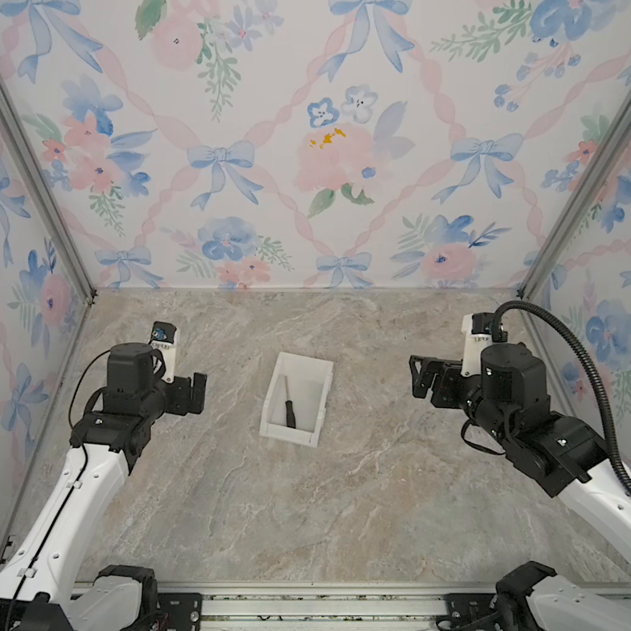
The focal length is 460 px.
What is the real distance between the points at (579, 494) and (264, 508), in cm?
54.5
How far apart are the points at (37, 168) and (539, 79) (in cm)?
100.6
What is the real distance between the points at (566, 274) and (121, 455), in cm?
107.8
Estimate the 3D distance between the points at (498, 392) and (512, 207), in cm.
67.9
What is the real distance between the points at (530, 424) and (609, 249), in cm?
64.1
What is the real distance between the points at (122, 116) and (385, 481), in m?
0.886
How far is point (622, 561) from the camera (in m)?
0.817
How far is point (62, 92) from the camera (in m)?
0.870
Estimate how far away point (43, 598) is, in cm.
40.7
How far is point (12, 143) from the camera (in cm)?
90.3
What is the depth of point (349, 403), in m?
1.019
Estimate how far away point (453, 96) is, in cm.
87.8
